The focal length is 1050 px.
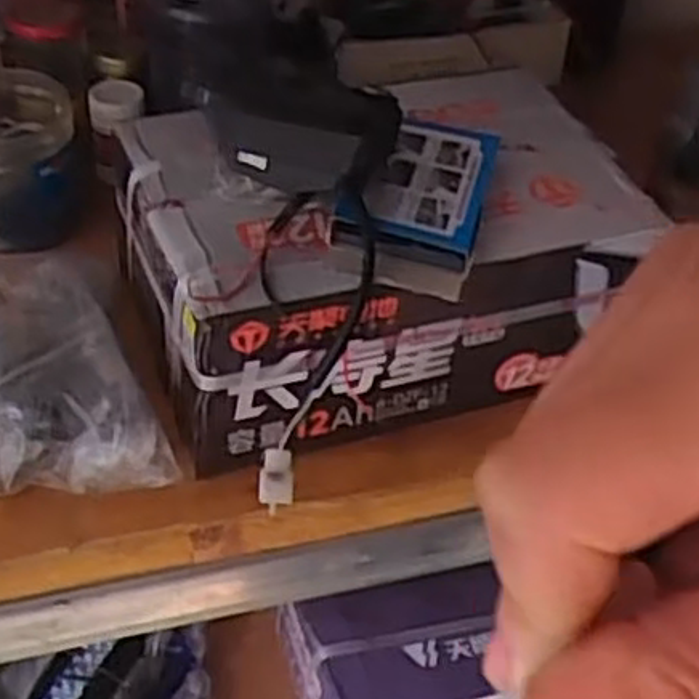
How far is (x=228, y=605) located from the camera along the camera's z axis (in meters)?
0.627

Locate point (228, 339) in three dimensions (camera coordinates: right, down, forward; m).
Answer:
(-0.065, -0.006, 0.563)

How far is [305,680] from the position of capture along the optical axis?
97.3 cm

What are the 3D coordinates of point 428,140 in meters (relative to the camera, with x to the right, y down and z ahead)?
(0.049, -0.130, 0.656)

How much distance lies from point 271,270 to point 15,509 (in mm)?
200

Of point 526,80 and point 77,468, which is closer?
point 77,468

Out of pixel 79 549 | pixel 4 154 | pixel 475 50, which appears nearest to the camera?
pixel 79 549

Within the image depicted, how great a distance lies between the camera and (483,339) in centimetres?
65.0

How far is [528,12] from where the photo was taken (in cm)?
103.5

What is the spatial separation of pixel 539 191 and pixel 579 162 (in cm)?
4.8

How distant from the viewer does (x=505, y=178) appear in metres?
0.667

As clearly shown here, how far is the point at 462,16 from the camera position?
40.11 inches

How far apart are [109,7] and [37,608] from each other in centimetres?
48.9

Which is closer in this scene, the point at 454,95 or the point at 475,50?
the point at 454,95

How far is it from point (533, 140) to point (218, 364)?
0.910 feet

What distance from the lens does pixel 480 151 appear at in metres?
0.656

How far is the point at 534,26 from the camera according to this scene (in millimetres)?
1014

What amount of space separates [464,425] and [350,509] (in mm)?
97

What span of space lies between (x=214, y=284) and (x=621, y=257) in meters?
0.255

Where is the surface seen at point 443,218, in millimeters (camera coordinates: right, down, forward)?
(53, -74, 601)

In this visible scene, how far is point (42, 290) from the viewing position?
0.646m

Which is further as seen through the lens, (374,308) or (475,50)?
(475,50)

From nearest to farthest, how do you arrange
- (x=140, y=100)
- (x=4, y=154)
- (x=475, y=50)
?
(x=4, y=154)
(x=140, y=100)
(x=475, y=50)
